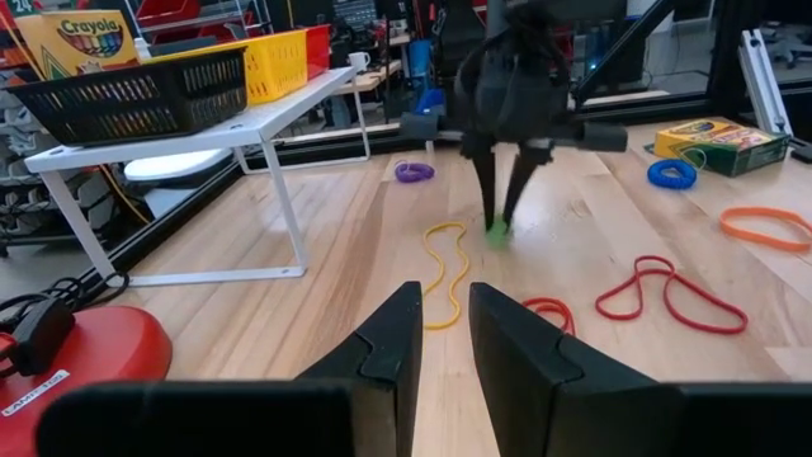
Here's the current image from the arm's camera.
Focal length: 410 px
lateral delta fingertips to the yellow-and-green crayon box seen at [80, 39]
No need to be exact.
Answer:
27 cm to the left
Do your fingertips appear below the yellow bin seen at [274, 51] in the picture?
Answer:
yes
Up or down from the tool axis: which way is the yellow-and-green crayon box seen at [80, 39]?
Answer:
up
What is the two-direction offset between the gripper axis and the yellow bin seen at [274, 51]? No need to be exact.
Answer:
14 cm to the left, 8 cm up
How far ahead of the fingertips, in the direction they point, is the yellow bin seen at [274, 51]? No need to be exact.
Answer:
33 cm
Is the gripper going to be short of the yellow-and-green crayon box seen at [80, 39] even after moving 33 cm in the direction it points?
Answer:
no
